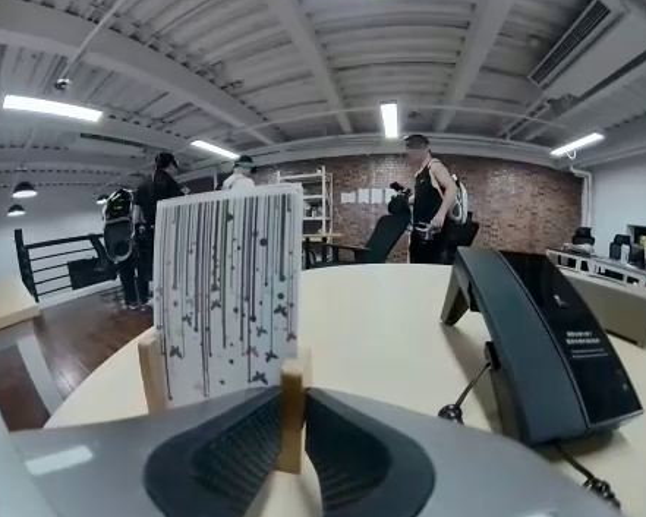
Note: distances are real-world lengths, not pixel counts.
So how far is the spot at pixel (424, 380) from the spot at pixel (385, 100)? approx 396cm
Depth of the spot at pixel (308, 198) from the viewer? The camera is 420cm from the spot at pixel (308, 198).
How far is the spot at pixel (150, 138) from the spot at pixel (388, 98)? Roughly 418cm.
Camera-to-spot at pixel (342, 90) range? Around 284cm.
How far from the spot at pixel (308, 198) is the spot at pixel (280, 88)? approx 196cm
How far is the spot at pixel (424, 380) from me, looking through this camera? About 17cm.
